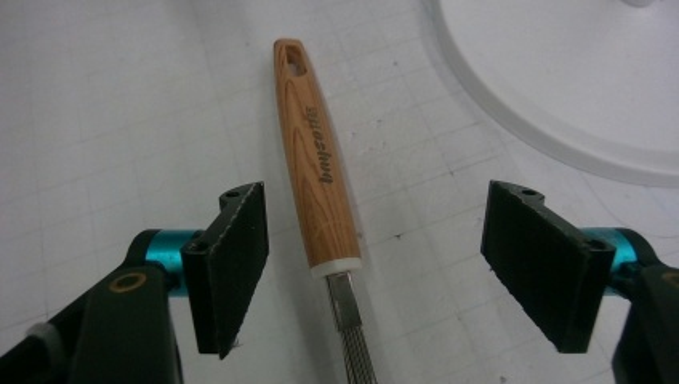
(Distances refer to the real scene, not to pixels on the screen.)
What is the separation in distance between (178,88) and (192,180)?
0.05m

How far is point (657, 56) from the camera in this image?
172mm

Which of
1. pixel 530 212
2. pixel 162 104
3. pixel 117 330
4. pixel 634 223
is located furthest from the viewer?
pixel 162 104

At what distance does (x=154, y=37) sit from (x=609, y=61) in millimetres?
240

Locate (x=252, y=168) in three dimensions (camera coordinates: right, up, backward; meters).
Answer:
(-0.042, 0.011, -0.167)

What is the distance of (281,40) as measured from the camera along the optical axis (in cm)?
17.7

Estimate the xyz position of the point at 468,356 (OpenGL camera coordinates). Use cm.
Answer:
(5.2, -6.6, -13.9)

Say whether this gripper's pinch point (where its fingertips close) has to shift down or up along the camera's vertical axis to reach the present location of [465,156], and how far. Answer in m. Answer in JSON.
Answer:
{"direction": "up", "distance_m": 0.024}

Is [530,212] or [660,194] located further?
[660,194]

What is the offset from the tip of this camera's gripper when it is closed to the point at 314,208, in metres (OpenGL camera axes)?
(-0.018, 0.000, -0.022)

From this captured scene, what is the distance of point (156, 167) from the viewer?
0.551 feet

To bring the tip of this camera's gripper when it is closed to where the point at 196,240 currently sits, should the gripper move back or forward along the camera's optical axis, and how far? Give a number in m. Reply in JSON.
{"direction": "back", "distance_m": 0.042}

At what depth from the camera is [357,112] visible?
0.18 m

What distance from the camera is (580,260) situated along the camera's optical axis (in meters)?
0.07

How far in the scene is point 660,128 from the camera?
0.16 m

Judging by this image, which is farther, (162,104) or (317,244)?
(162,104)

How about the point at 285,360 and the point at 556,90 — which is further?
the point at 556,90

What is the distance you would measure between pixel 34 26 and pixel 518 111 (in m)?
0.27

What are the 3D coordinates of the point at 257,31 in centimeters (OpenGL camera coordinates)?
(-4.6, 9.0, -19.4)

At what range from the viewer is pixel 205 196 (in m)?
0.16

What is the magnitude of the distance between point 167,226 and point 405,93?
13.2 centimetres

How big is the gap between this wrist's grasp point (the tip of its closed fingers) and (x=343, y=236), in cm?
2.2

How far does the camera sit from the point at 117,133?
17.4 centimetres

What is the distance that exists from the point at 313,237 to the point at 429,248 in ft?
0.18

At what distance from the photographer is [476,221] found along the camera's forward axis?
0.514ft

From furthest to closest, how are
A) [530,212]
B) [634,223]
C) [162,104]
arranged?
[162,104] > [634,223] > [530,212]

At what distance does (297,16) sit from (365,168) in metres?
0.10
